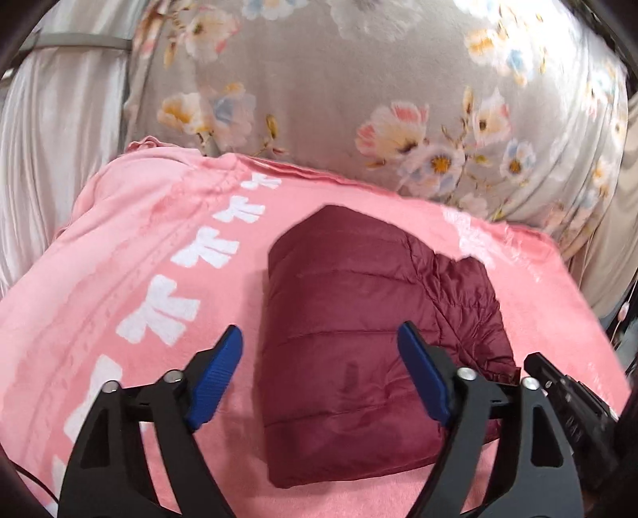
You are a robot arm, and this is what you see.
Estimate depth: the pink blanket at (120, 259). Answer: Maybe 304mm.
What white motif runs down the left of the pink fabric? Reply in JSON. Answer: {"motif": "bows"}
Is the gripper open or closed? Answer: The gripper is open.
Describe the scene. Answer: A folded maroon quilted item lies on a pink fabric with white designs. Behind it is a grey cloth printed with flowers, and pale fabric hangs at the left. Black gripper arms with blue pads reach in from the bottom.
